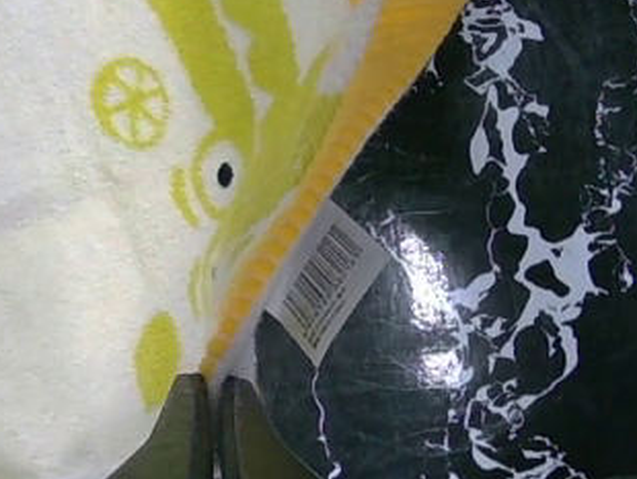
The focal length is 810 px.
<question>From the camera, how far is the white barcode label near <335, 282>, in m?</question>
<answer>0.313m, roughly.</answer>
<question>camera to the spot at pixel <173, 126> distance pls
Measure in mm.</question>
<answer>The depth is 299mm.</answer>
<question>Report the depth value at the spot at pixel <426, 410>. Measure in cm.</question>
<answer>About 32.6cm.</answer>
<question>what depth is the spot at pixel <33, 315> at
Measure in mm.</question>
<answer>About 329mm from the camera.</answer>
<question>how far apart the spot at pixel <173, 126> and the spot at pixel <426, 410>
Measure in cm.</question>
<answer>Approximately 15.0cm.</answer>
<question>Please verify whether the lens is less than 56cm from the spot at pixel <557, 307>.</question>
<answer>Yes.</answer>
